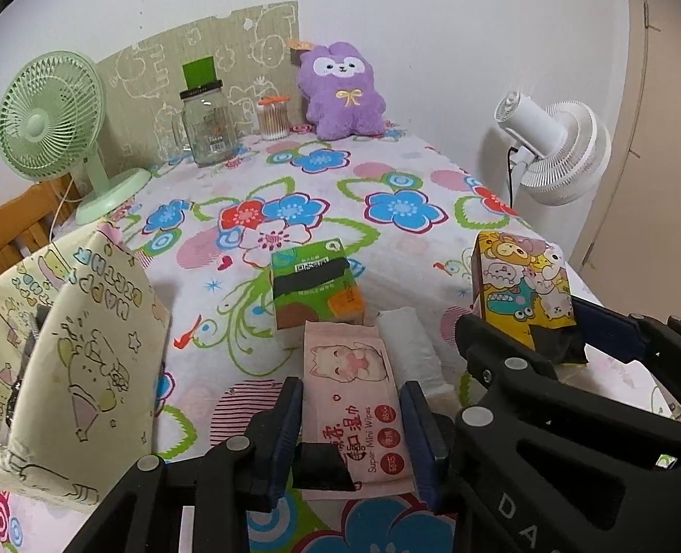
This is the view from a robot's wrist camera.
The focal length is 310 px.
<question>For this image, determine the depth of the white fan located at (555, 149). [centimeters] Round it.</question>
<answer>51 centimeters.</answer>
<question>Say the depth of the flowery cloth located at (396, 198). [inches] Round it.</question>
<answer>12 inches.</answer>
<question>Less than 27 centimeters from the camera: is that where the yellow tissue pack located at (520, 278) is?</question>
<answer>Yes.</answer>
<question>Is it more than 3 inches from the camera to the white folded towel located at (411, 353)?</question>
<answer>Yes.</answer>
